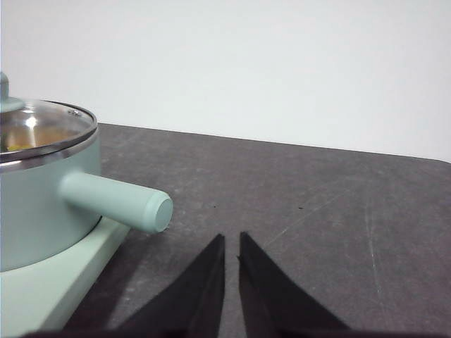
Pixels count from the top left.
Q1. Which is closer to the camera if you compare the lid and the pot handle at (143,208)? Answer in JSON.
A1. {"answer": "pot handle"}

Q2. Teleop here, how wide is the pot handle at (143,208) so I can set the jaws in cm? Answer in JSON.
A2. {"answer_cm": 2.8}

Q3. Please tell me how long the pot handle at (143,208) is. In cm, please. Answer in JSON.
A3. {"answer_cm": 8.7}

